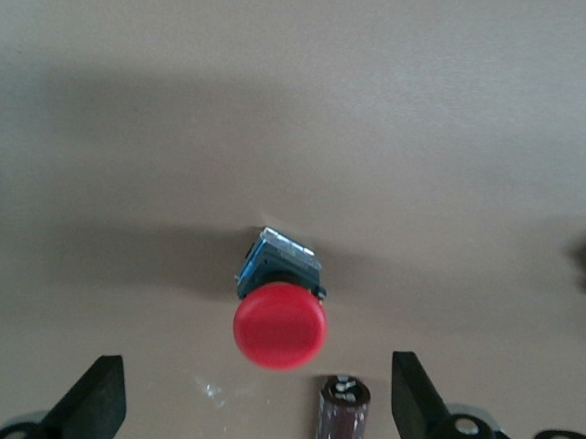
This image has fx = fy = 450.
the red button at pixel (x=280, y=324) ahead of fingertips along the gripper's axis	0.024 meters
